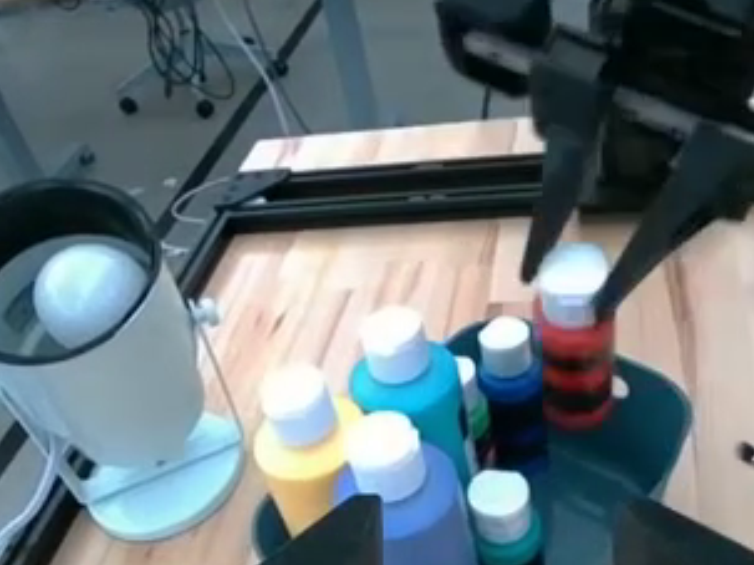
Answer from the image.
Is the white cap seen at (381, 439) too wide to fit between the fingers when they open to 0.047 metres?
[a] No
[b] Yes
a
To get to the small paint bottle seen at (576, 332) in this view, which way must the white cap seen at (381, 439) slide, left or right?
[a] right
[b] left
a
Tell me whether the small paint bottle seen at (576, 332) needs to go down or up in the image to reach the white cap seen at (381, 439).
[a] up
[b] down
b
